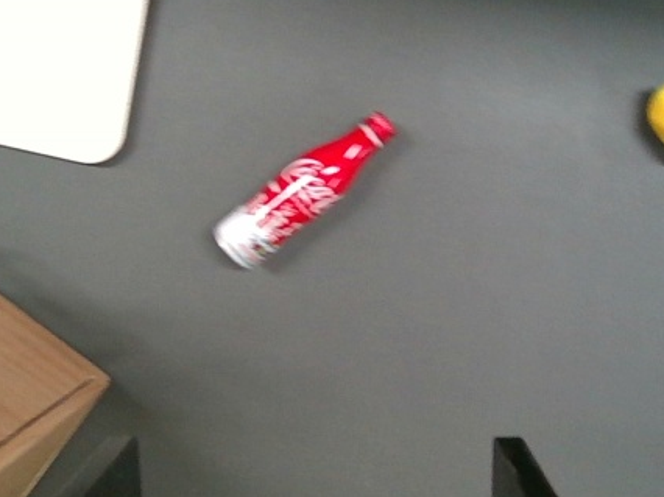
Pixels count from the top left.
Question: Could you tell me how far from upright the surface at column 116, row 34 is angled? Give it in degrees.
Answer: 90 degrees.

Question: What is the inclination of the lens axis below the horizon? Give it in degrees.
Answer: 82 degrees.

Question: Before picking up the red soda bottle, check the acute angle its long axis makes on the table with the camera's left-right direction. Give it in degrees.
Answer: 40 degrees.

